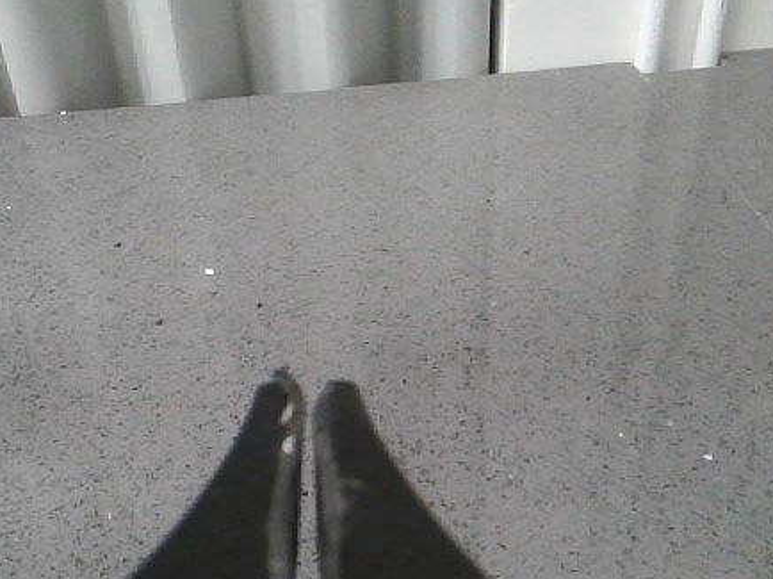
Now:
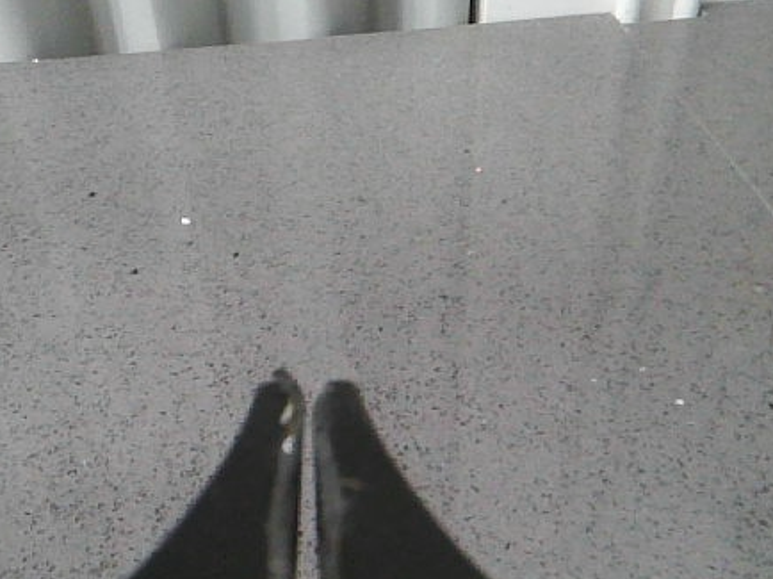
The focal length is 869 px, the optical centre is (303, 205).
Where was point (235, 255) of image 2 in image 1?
[259, 306]
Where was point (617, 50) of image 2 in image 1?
[637, 100]
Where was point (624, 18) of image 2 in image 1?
[643, 68]
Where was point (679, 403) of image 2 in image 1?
[707, 459]
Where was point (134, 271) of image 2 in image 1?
[159, 322]
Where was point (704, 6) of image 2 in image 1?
[724, 55]
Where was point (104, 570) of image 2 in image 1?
out of view
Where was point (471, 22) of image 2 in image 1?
[491, 72]
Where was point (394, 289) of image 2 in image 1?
[418, 340]
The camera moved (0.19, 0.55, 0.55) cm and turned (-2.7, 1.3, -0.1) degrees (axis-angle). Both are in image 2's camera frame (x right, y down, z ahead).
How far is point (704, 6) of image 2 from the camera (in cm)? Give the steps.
Match in image 1: (724, 55)
Lens distortion: small
Without the rotation = (724, 55) rotated by (2.7, -1.3, 0.1) degrees = (704, 15)
Shift in y = 15 − 6 = 9 px, too small to triangulate
Depth by eye ≈ 74.7 cm
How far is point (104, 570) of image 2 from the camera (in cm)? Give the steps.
Match in image 1: out of view, so can't triangulate
Depth by eye ≈ 36.1 cm
